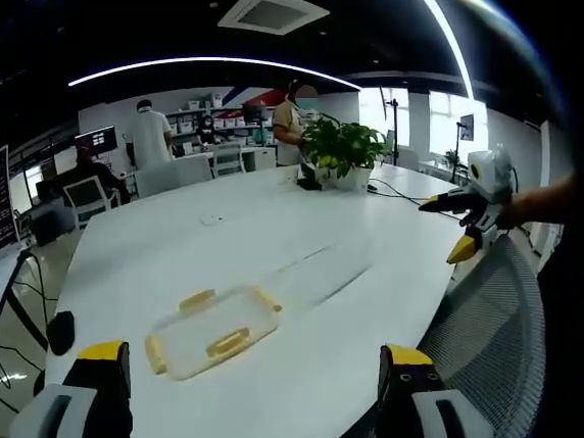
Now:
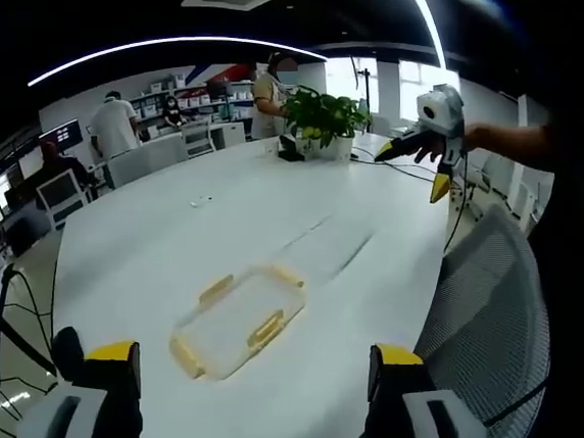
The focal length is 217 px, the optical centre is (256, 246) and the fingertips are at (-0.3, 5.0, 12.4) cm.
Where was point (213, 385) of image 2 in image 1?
[172, 384]
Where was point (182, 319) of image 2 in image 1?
[161, 321]
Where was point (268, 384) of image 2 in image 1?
[219, 393]
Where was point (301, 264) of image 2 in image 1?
[284, 290]
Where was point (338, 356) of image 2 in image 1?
[296, 382]
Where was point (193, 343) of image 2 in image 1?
[163, 344]
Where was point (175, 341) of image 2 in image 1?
[149, 339]
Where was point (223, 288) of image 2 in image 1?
[203, 300]
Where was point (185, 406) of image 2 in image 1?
[142, 396]
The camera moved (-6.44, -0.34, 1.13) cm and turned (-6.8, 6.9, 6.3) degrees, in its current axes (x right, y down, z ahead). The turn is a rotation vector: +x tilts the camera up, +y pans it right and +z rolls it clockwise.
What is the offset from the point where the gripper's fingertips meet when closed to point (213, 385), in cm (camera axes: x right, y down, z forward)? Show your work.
Same point in image 1: (172, 384)
Lens distortion: too large to triangulate
Estimated depth ≈ 21.0 cm
Right of the camera ≈ -5.0 cm
Down from the camera ≈ 16.1 cm
Offset = (right, down, depth) - fingertips = (-5.0, 16.1, 21.0) - (-0.3, 5.0, 12.4) = (-4.7, 11.1, 8.6) cm
Between the fingers? no
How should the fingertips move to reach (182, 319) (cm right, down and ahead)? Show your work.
Same point in image 1: (161, 321)
Lens distortion: too large to triangulate
Estimated depth ≈ 29.0 cm
Right of the camera ≈ -10.9 cm
Down from the camera ≈ 10.6 cm
Offset = (right, down, depth) - fingertips = (-10.9, 10.6, 29.0) - (-0.3, 5.0, 12.4) = (-10.6, 5.6, 16.6) cm
Between the fingers? no
